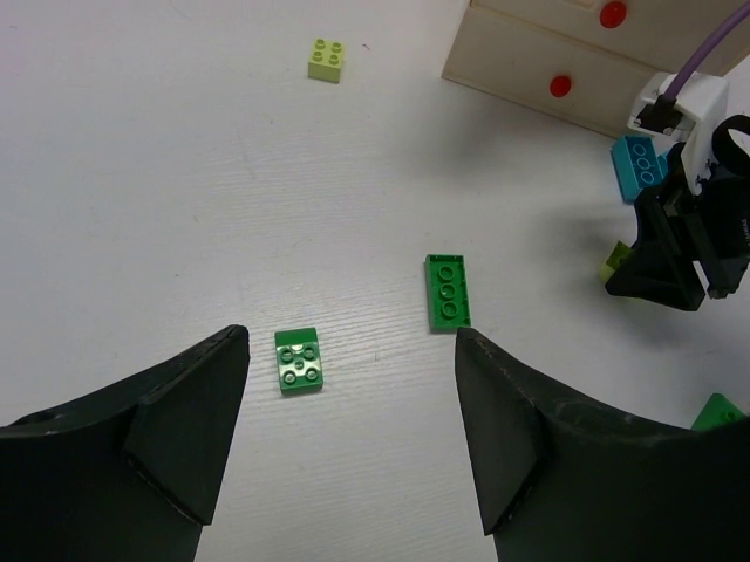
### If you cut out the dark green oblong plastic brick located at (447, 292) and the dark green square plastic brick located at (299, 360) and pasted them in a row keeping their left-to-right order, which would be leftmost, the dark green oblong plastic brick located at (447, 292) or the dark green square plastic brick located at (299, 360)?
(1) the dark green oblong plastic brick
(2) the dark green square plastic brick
(2)

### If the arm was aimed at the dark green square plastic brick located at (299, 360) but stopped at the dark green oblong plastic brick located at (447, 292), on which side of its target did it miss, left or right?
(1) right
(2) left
(1)

